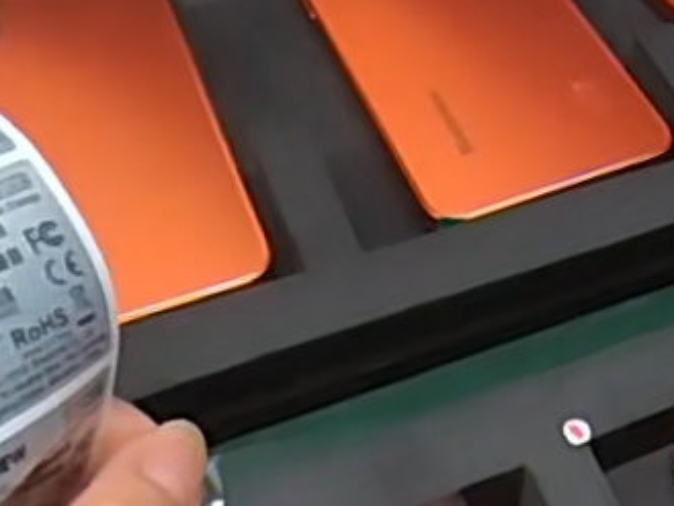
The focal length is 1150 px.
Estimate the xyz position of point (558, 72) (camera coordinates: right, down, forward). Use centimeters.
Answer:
(6.6, -5.4, 34.1)

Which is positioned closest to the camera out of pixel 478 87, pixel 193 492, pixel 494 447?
pixel 193 492

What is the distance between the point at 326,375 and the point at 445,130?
0.273 ft

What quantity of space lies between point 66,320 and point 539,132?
0.17 meters

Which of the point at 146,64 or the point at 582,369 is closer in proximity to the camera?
the point at 582,369

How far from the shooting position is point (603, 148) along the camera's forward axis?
31.7 centimetres

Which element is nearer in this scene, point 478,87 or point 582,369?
point 582,369

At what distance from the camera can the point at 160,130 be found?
1.083 ft

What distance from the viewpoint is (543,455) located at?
0.26 meters

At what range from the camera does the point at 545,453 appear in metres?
0.26

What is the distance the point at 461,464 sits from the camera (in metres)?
0.26

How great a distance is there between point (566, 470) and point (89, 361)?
10.9cm

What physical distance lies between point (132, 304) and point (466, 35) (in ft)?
0.44

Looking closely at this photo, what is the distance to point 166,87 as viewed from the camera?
1.116ft

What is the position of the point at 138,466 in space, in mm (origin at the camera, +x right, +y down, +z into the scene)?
(-31, 34, 200)

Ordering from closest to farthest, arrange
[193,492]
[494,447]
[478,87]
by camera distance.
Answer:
1. [193,492]
2. [494,447]
3. [478,87]

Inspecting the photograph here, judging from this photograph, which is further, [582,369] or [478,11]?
[478,11]

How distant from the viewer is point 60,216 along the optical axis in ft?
0.64

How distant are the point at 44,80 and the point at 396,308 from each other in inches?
5.03

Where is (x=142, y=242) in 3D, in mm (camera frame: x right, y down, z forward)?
(-47, -3, 304)

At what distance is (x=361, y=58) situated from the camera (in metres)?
0.35

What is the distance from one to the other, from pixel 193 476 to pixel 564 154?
15.4 centimetres

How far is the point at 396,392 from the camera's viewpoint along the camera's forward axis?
301 millimetres
